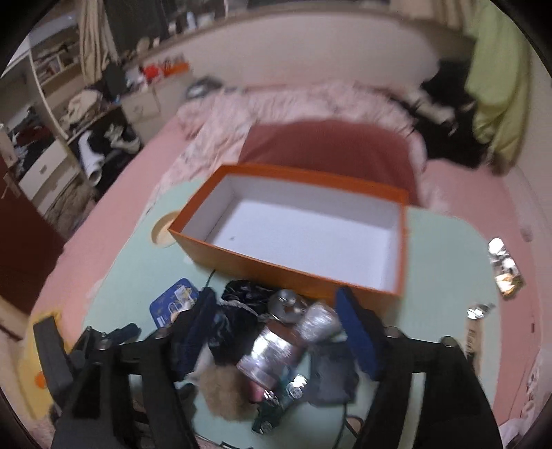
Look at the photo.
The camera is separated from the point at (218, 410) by 121 millimetres.
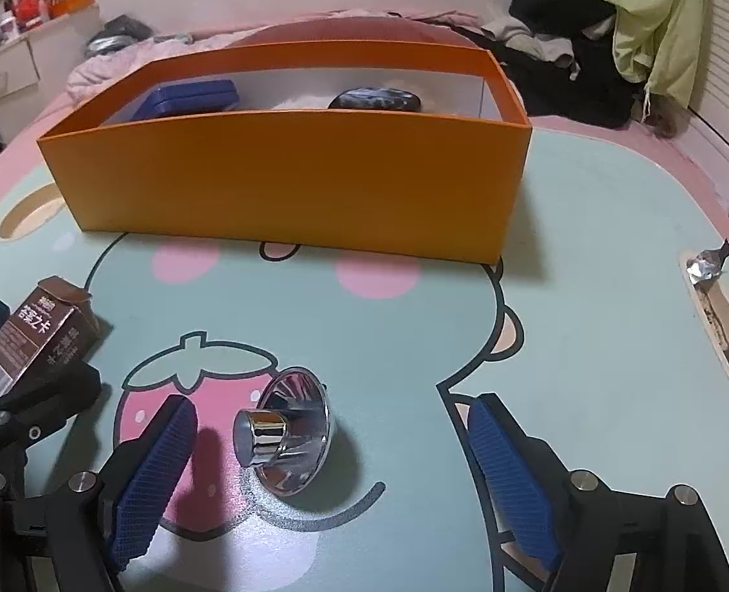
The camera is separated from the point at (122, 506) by 60 millimetres.
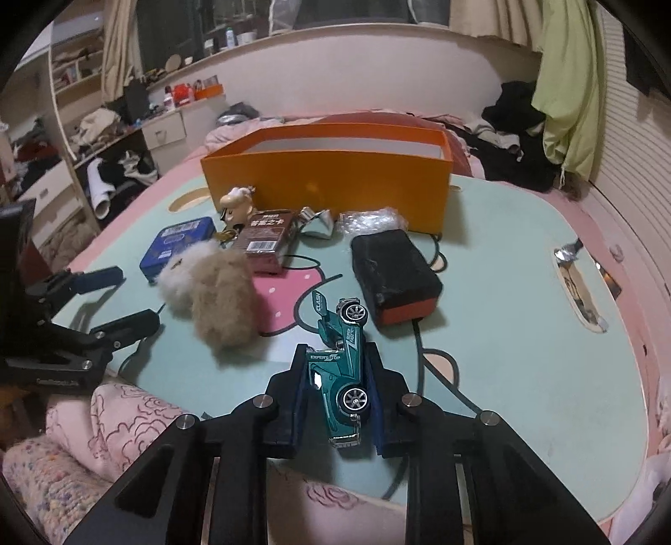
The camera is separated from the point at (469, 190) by 270 millimetres.
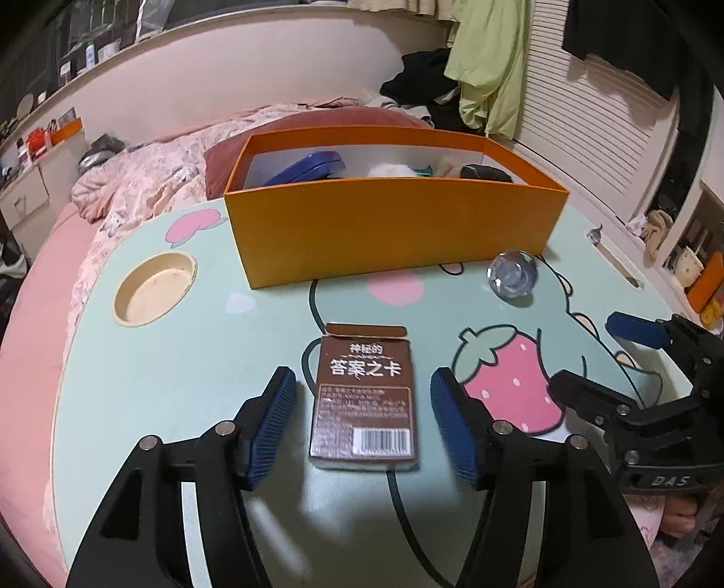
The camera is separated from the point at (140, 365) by 122 millimetres.
